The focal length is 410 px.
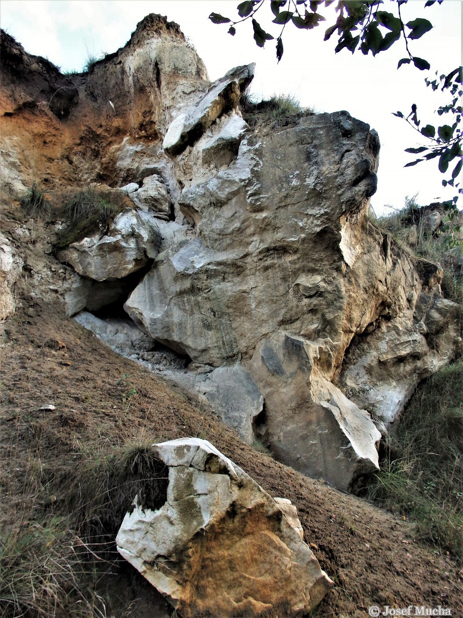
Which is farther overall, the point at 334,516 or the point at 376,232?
the point at 376,232

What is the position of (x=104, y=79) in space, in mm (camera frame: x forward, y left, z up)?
(6637, 2031, 3680)

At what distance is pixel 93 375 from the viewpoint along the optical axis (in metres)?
3.73

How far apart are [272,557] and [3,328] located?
315 centimetres

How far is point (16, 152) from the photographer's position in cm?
557

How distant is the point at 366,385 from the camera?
5.14 m

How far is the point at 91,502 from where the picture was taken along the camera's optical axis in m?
2.33

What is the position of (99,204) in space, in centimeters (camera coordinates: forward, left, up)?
(501, 160, 126)

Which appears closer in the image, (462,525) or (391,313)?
(462,525)

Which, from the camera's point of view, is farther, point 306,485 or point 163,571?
point 306,485

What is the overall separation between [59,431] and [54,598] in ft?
3.75

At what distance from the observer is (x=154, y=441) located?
2.91m

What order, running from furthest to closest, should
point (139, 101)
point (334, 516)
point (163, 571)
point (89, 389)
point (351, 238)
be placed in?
point (139, 101) > point (351, 238) > point (89, 389) > point (334, 516) > point (163, 571)

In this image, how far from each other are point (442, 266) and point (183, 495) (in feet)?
22.9

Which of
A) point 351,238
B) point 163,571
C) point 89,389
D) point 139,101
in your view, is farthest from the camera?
point 139,101

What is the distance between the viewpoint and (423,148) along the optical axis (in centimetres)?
190

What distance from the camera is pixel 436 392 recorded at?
17.8 ft

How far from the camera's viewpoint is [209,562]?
2152 millimetres

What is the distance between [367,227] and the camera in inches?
197

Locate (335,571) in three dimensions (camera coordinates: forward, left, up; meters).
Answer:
(2.43, -0.61, -1.54)

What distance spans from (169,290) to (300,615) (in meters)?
3.39

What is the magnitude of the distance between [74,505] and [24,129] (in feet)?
17.7

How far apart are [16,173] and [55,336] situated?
8.47 ft
